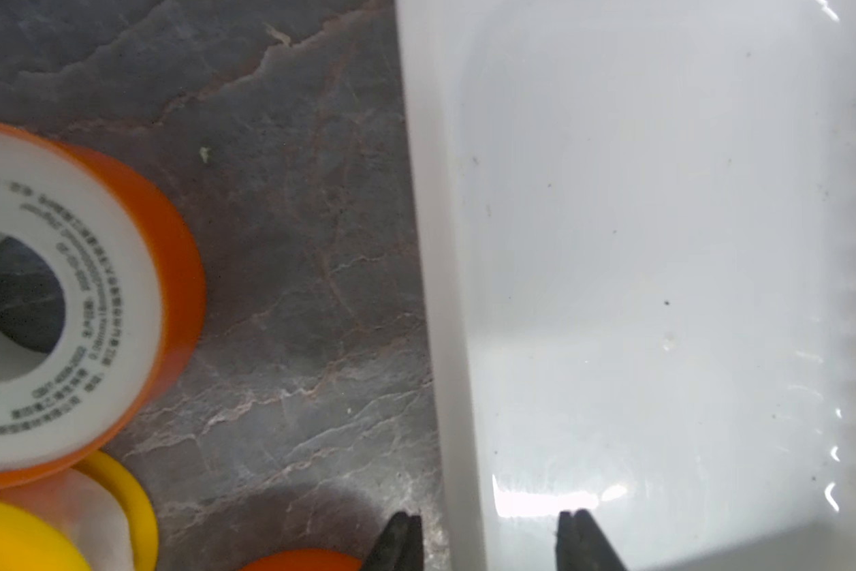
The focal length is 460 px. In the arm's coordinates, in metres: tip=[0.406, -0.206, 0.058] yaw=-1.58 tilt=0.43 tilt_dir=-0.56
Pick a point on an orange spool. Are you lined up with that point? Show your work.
Orange spool: at (2, 298)
Going straight down, the gripper lands at: (452, 431)
Offset right in the image ≈ -0.111 m
Offset up in the image ≈ 0.044 m
Image right, in the arm's axes = (cos(yaw), sin(yaw)) = (cos(-1.58), sin(-1.58)) = (-0.009, -1.000)
Image up, in the arm's axes = (-sin(yaw), cos(yaw)) = (1.000, -0.009)
Move = offset right × image right + offset up × image up = -0.111 × (-0.009, -1.000) + 0.044 × (1.000, -0.009) = (0.045, 0.111) m
New position = tip + move = (0.406, -0.206) + (0.045, 0.111) = (0.451, -0.095) m
Distance to move = √(0.045² + 0.111²) = 0.120 m
Lined up (within 0.02 m)? 0.120 ≥ 0.02, so no
